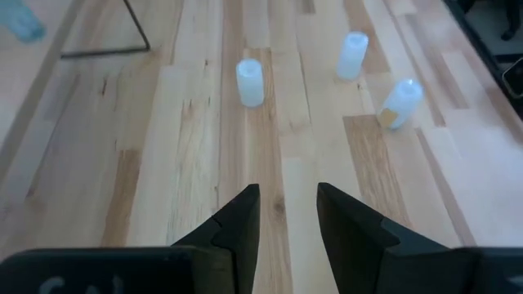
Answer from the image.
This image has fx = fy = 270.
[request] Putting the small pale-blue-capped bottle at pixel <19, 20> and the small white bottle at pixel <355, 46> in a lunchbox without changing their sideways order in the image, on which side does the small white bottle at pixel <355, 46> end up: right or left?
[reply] right
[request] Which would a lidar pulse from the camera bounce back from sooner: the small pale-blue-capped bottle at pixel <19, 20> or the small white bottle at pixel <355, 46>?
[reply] the small pale-blue-capped bottle
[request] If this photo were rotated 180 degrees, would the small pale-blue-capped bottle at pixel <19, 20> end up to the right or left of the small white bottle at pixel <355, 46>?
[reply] right
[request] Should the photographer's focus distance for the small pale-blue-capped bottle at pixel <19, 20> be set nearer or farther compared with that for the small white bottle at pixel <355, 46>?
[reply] nearer
